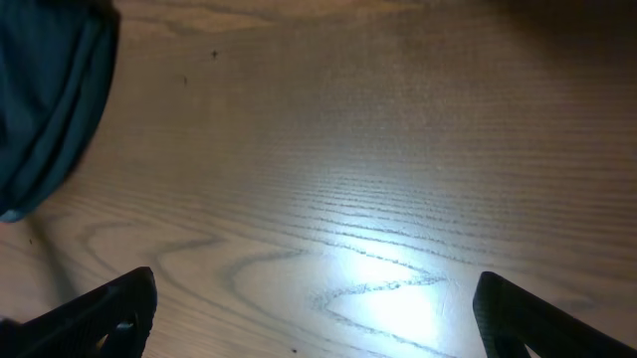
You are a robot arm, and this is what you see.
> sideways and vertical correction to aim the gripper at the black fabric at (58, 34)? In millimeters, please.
left 248 / up 69
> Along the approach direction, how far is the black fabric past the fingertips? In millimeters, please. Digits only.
261
